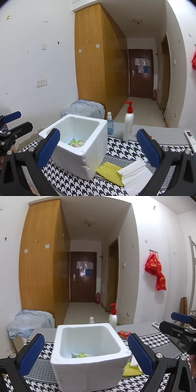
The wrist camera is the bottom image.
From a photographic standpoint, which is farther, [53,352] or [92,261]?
[92,261]

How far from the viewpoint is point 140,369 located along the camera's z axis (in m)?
0.27

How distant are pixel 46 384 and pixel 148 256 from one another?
1.83 m

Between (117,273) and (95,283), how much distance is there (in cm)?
171.0

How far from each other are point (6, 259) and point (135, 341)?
1504 mm

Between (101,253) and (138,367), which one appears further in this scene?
(101,253)

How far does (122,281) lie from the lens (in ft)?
6.78

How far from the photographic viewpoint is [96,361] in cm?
16.8

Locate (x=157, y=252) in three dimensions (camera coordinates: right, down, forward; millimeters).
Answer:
(1061, -745, 1437)

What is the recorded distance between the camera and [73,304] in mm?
3792

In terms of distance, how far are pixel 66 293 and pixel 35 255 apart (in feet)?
6.11

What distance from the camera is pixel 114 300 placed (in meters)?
2.78

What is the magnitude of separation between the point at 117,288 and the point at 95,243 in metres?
2.49

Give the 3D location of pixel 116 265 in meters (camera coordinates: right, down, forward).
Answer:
(0.518, -0.805, 2.738)

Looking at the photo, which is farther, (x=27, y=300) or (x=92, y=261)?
(x=92, y=261)

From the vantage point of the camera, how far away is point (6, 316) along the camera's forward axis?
84.3 centimetres

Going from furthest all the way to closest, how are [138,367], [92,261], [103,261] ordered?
[92,261] > [103,261] > [138,367]

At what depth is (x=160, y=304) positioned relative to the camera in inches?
63.62

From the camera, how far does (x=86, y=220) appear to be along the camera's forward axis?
2.07 meters

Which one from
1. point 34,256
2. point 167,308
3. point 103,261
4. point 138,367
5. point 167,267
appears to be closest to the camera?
point 138,367

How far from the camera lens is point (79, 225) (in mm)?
2354

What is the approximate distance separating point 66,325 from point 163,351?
0.49 m

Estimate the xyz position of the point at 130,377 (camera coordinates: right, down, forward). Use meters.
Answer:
(0.132, 0.290, 0.254)
